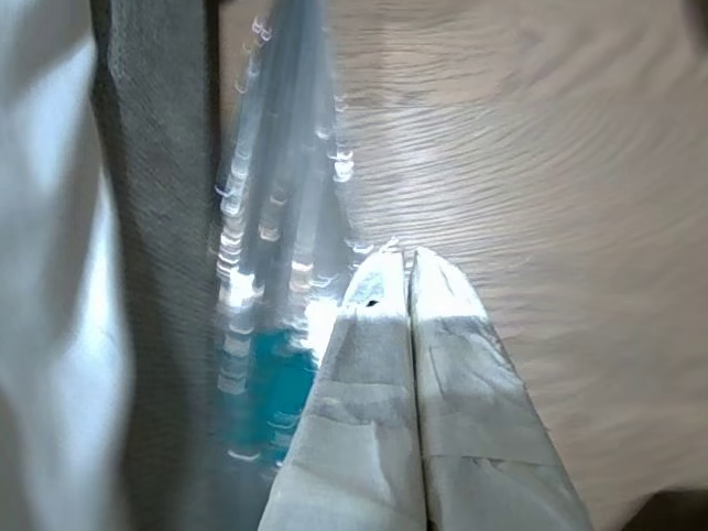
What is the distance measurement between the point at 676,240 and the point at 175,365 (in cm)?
43.4

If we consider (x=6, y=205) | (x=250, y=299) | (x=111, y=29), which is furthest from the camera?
(x=250, y=299)

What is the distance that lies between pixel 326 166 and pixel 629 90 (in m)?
0.265

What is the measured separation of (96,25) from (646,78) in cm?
48.0

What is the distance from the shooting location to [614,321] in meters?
0.598

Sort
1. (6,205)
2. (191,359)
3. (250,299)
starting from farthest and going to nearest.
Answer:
(250,299)
(191,359)
(6,205)

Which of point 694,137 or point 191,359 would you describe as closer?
point 191,359

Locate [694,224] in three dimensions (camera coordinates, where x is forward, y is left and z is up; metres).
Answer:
(0.607, -0.282, 0.033)

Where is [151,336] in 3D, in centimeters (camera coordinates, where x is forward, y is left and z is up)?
(34.2, 9.7, -3.4)

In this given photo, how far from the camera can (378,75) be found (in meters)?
0.632

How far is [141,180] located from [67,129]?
89mm

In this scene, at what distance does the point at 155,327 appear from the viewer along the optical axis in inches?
13.62

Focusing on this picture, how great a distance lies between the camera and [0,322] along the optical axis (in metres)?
0.210

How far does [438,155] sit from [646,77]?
18.8cm

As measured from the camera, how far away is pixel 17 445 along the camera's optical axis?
0.694 ft

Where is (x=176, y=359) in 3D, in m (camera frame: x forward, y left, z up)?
(0.377, 0.093, -0.050)

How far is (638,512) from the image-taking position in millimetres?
579

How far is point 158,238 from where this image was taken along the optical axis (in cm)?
35.8

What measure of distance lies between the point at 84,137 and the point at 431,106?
40.6cm

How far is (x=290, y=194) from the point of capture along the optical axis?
1.906ft

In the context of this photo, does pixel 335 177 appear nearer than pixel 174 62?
No

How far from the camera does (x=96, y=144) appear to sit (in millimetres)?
280
